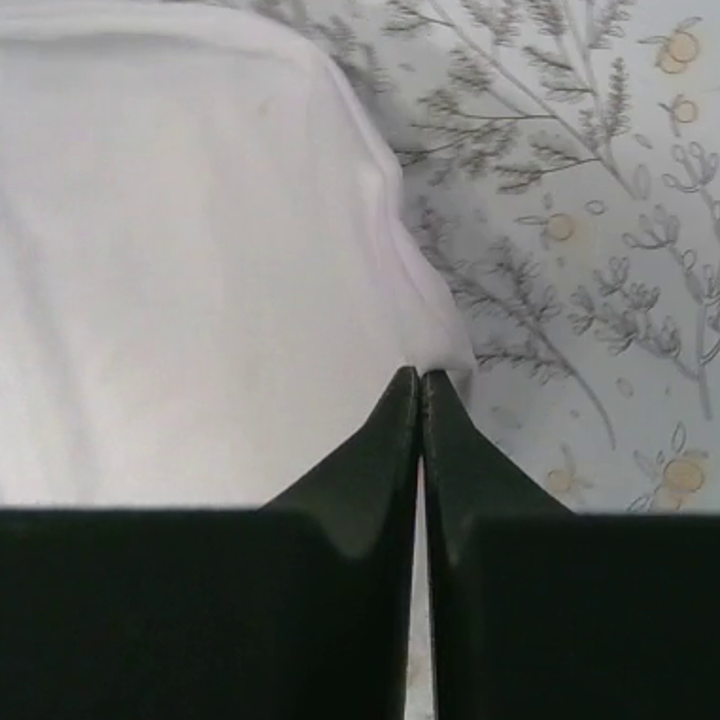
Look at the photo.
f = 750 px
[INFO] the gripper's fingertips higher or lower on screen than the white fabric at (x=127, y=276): lower
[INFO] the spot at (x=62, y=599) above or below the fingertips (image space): below
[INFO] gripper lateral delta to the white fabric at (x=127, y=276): 0.121 meters to the left
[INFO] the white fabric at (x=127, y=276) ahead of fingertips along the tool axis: 0.115 meters
